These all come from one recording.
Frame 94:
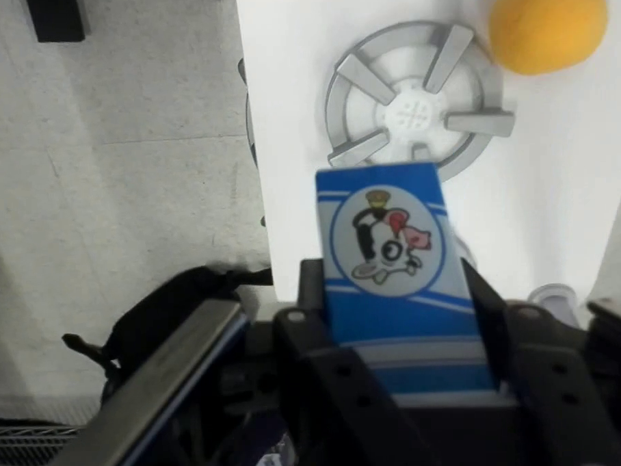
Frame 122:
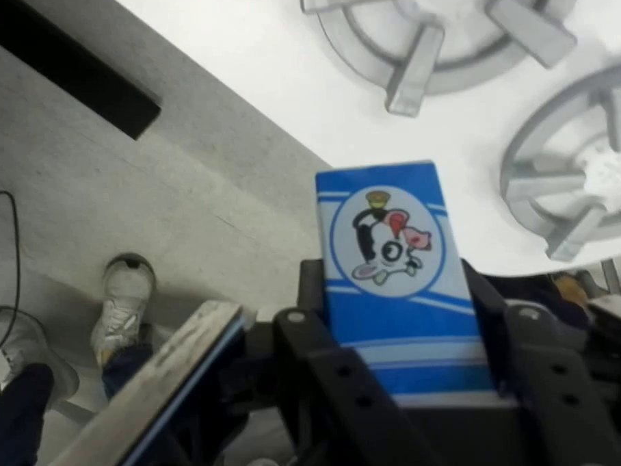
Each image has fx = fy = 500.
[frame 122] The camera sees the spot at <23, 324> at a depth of 1193 mm.
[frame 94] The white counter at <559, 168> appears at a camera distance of 414 mm.
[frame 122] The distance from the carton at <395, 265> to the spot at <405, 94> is 155 mm.
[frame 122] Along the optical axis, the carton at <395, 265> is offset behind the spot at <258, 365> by 24 mm.
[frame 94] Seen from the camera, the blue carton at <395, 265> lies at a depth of 141 mm.
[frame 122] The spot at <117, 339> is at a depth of 1074 mm.
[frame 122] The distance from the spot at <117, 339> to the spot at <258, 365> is 1060 mm.
